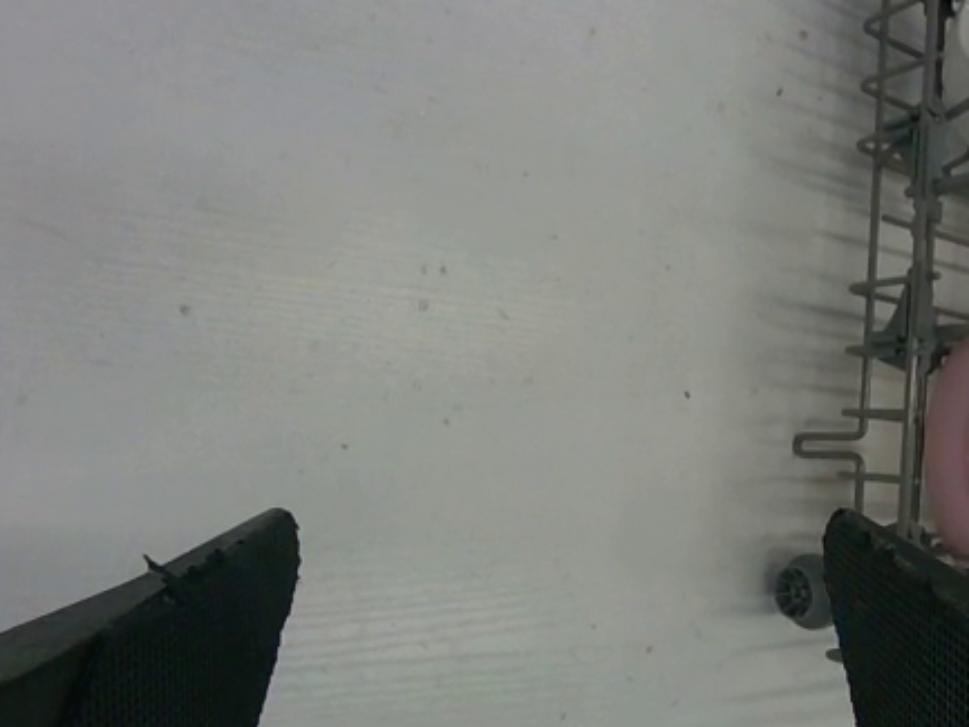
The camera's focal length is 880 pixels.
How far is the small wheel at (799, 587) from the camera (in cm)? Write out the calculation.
Real span ≈ 3.2 cm
Opposite edges: (795, 558), (806, 627)
Apparent span = √((806 − 795)² + (627 − 558)²) = 70 px
Depth = focal length × real span / apparent span = 880 × 3.2 / 70 = 40.2 cm
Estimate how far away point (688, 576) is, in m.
0.408
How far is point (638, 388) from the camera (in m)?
0.389
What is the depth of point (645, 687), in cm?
39.8
